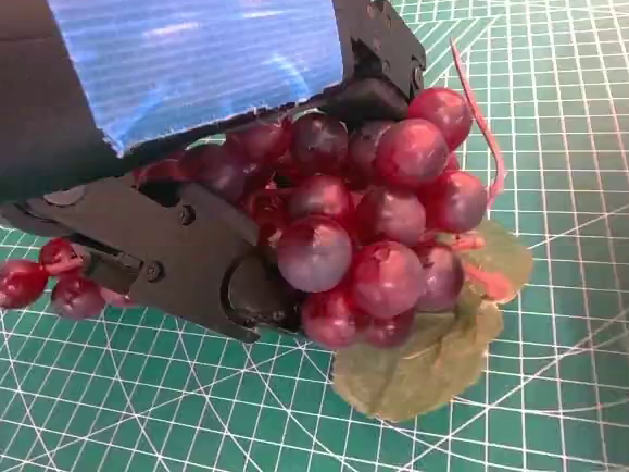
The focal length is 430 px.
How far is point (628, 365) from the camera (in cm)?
11.3
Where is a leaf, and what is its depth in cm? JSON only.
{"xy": [399, 384], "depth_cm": 11.6}
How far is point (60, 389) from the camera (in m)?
0.15
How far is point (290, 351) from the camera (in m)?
0.14
